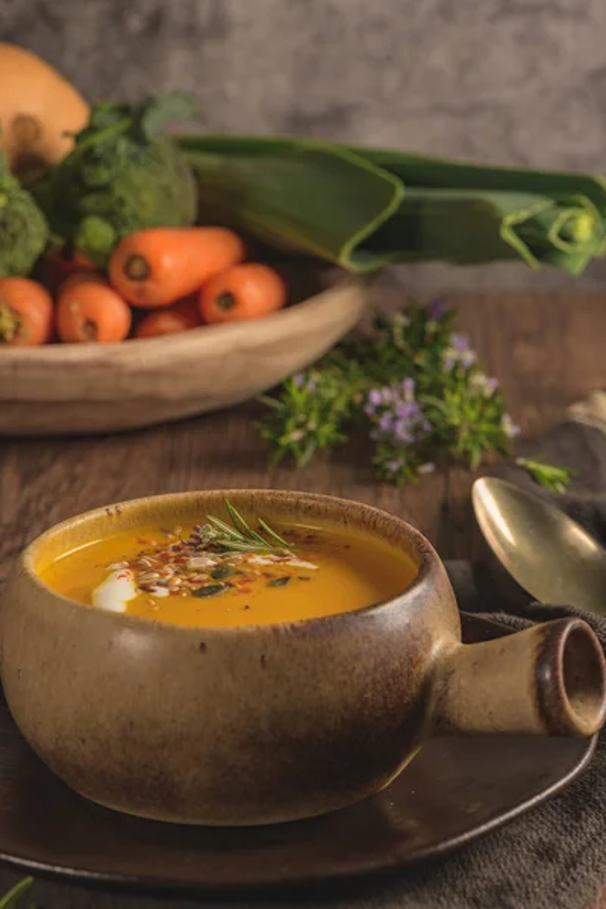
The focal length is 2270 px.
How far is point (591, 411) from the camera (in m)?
1.091
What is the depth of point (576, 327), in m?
1.357
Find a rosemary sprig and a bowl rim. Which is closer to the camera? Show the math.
Rosemary sprig: pixel (397, 400), depth ≈ 110.2 cm
Bowl rim: pixel (320, 621), depth ≈ 66.8 cm
Compare the depths: 66.8 < 110.2
Closer to the camera: bowl rim
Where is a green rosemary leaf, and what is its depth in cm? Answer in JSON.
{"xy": [240, 535], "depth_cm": 73.2}
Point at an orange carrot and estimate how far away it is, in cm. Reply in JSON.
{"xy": [170, 262], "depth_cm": 114.0}
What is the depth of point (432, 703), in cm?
68.7
